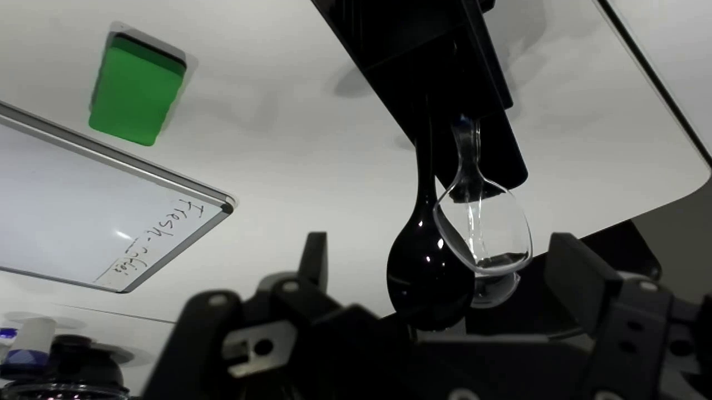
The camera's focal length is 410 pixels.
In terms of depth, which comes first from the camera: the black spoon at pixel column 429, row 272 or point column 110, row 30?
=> The black spoon at pixel column 429, row 272
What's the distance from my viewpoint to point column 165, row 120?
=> ~0.392 m
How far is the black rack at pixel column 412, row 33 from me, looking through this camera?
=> ~0.220 m
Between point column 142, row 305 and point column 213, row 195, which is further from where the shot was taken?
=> Point column 142, row 305
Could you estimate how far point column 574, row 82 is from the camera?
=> ~0.386 m
